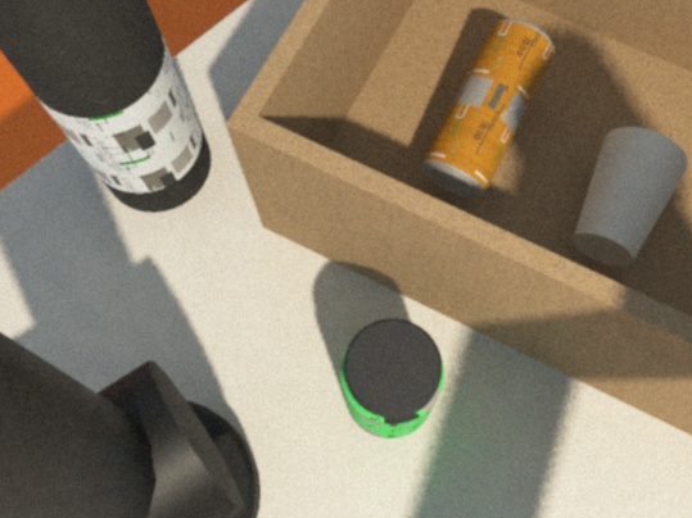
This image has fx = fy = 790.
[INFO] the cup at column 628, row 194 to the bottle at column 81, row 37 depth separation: 14.3 centimeters.
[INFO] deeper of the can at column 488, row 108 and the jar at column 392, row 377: The can.
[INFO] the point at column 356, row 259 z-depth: 58.7 centimeters.
